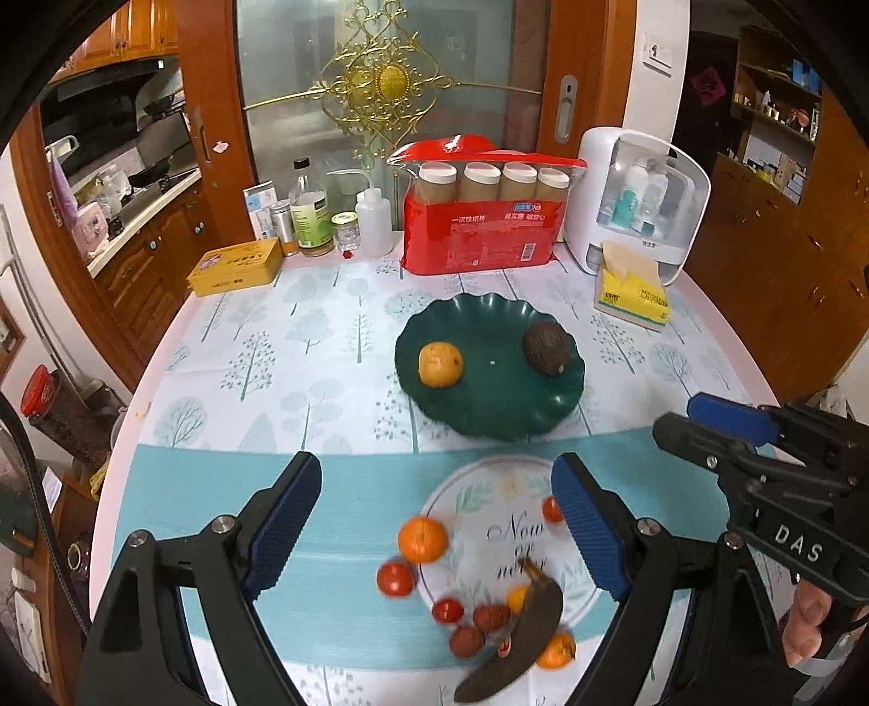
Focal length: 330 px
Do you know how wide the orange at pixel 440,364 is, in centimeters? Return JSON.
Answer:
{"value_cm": 5.3}
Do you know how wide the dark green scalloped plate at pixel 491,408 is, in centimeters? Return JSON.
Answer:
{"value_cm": 24.2}
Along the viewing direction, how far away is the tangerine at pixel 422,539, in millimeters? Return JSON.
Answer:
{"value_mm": 261}
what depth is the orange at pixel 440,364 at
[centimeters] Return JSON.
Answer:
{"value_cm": 37.3}
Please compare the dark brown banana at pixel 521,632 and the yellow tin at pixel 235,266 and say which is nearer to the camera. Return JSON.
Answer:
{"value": "dark brown banana"}
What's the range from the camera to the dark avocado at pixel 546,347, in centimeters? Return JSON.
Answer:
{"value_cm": 38.9}
